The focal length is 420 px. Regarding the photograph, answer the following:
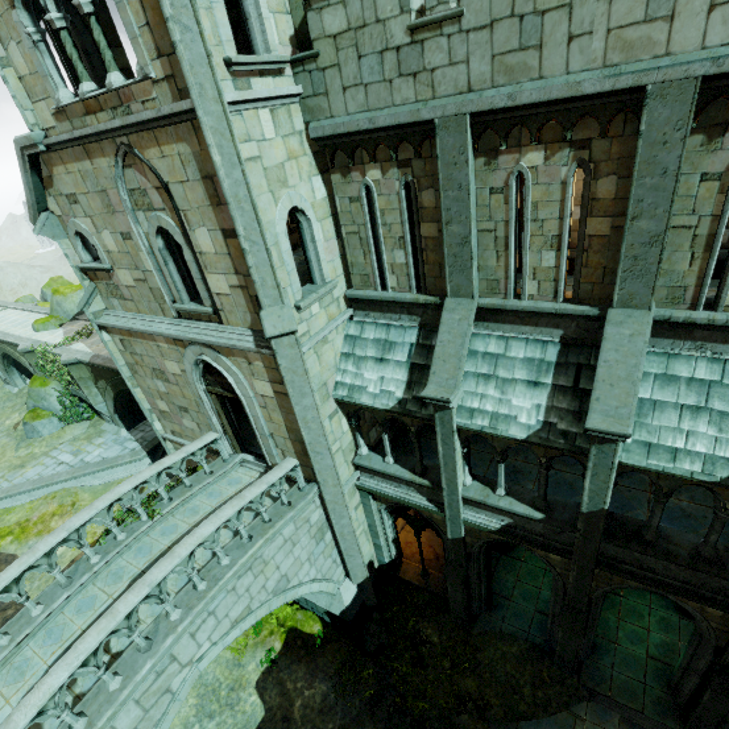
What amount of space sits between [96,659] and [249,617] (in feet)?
11.2

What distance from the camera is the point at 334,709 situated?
12.3m

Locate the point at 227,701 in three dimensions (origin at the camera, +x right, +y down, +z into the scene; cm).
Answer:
(-433, 1071, 1298)

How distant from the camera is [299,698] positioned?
41.6ft

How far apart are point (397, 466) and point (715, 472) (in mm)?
7079

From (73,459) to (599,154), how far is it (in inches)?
1073

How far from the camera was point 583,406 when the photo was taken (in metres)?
8.08

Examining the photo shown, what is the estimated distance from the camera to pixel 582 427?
8.02m

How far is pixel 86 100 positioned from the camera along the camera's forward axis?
8.75 meters

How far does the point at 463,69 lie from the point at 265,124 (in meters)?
3.67

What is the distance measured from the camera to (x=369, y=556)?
47.0ft

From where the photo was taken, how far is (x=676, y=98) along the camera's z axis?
5827 millimetres

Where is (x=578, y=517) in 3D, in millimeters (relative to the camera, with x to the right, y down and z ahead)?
(4875, 3494, 9258)

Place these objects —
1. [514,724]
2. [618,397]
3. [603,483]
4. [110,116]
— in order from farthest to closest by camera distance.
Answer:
1. [514,724]
2. [110,116]
3. [603,483]
4. [618,397]

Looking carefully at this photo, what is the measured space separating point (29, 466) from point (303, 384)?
22.8 m

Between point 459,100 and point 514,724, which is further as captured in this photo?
point 514,724

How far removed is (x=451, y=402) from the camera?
8.57 m

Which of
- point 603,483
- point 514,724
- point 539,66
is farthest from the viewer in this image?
point 514,724

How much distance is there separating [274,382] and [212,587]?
15.1 feet

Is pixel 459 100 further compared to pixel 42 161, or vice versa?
pixel 42 161

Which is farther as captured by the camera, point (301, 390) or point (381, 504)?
point (381, 504)

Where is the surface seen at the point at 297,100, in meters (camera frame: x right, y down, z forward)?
(-1.32, -5.25, 8.80)

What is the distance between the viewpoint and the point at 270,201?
8579 millimetres
